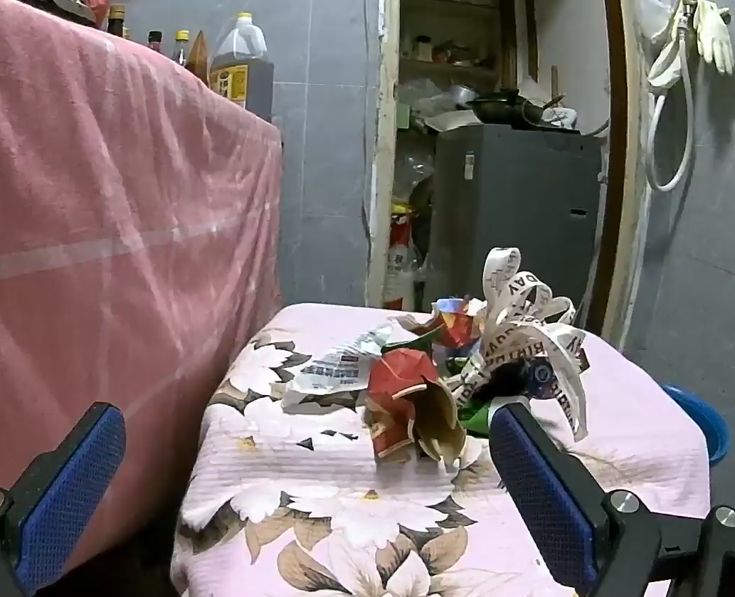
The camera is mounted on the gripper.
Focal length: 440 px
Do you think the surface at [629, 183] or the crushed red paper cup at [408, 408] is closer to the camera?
the crushed red paper cup at [408, 408]
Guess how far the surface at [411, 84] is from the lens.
201.0cm
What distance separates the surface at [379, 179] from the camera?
96.1cm
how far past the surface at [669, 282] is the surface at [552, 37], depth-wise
63.4cm
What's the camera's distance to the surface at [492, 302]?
32.5cm
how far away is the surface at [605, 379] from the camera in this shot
42.3cm
